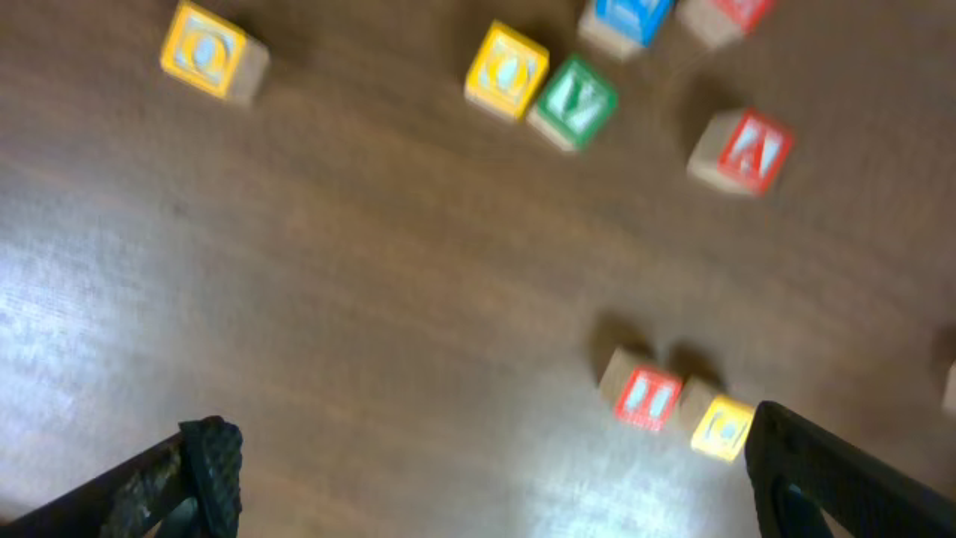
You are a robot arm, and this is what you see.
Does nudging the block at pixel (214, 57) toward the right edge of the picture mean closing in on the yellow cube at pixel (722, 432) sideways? yes
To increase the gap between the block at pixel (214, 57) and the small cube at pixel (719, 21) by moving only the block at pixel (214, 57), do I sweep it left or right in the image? left
